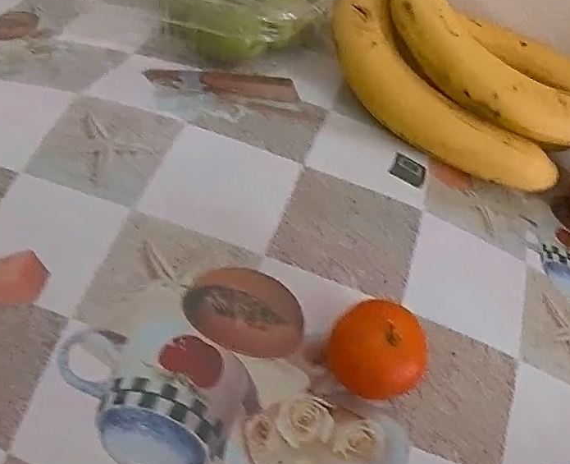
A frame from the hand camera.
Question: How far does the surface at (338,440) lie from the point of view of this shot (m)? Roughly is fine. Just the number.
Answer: 0.19

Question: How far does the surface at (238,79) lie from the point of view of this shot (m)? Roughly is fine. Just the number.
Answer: 0.31

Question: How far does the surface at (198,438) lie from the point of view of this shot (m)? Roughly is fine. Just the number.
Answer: 0.18

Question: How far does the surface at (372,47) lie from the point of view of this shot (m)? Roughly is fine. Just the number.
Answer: 0.29

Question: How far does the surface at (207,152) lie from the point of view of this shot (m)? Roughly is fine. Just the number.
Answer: 0.26

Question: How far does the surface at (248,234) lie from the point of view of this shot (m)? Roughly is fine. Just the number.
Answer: 0.24

